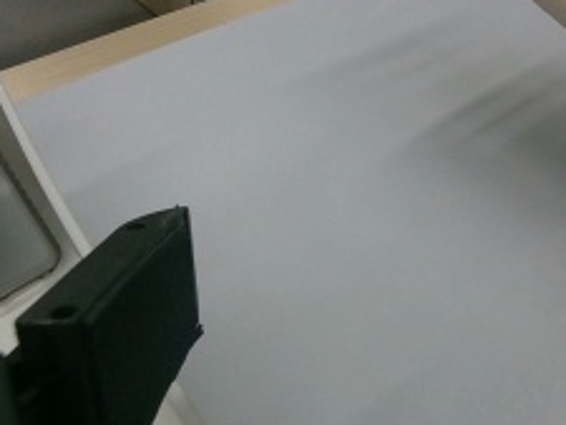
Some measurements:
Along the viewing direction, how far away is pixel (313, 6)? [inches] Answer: 17.6 inches
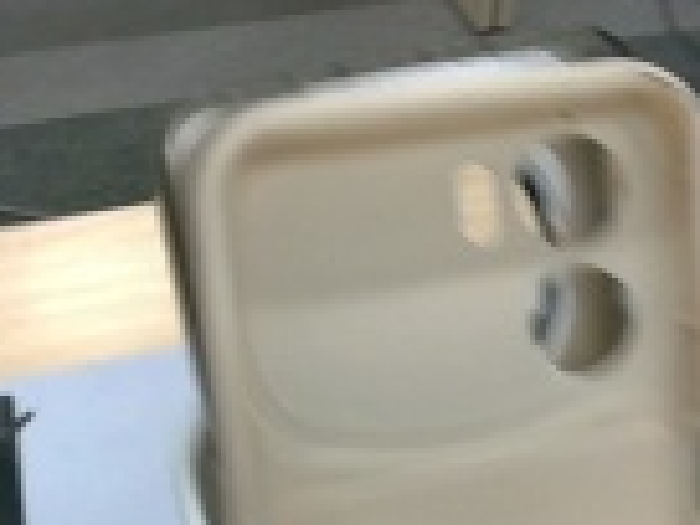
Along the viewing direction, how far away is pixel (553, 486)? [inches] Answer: 7.4 inches
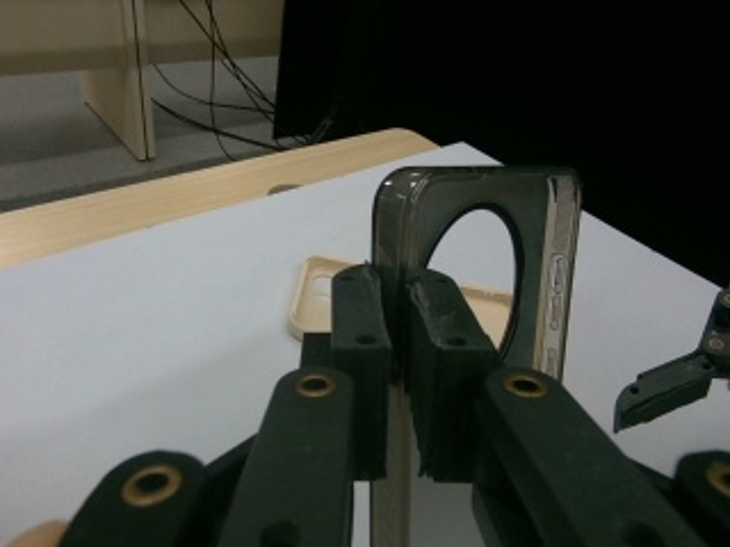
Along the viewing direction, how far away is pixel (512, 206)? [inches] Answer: 4.7 inches
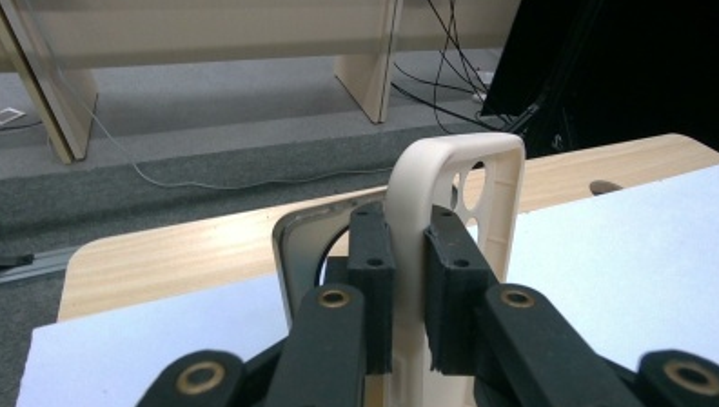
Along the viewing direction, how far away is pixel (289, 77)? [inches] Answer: 83.3 inches
